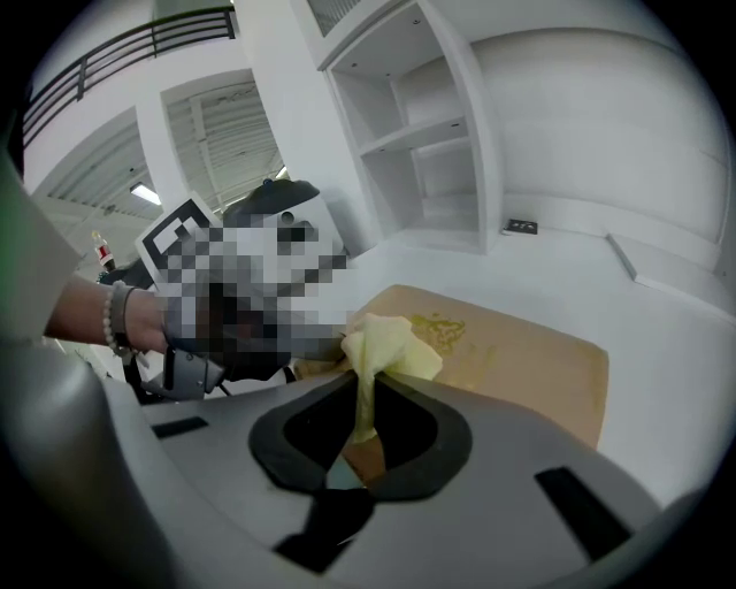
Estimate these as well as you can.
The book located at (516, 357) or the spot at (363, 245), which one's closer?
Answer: book located at (516, 357)
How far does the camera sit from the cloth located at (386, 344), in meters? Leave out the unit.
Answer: 0.106
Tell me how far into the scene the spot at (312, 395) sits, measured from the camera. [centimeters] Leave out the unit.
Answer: 7.3
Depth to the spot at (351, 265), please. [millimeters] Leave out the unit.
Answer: 443
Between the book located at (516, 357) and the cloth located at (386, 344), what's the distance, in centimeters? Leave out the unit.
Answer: 9.3
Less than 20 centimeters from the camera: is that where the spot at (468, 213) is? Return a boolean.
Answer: false
